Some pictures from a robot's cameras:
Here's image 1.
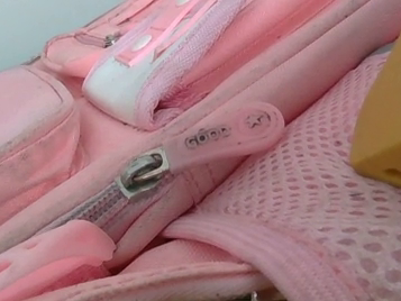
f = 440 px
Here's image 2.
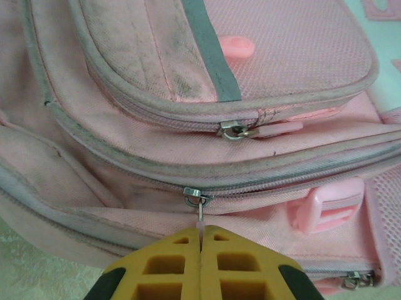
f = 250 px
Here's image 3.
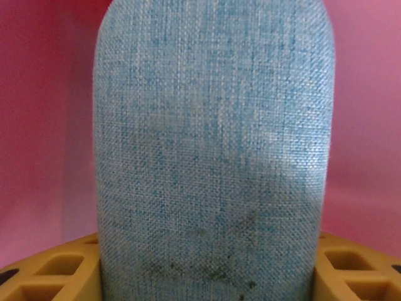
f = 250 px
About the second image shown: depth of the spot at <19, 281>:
15.0 cm
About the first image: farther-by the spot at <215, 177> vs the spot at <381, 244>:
4.4 cm
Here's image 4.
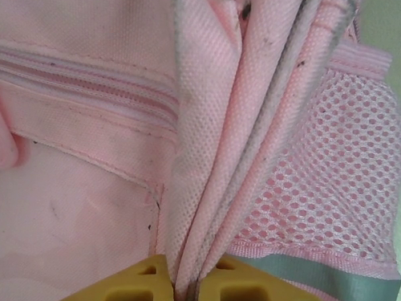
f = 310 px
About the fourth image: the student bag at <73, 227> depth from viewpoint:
15.5 cm
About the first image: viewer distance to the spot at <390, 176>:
6.7 cm
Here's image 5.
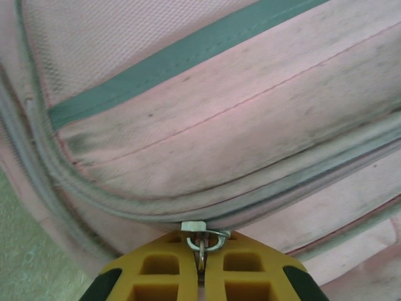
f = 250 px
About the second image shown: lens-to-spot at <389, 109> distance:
15.0 cm
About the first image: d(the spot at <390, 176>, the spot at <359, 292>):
1.9 cm
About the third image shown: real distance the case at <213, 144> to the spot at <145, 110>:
1.8 cm
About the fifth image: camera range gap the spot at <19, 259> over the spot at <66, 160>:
7.5 cm
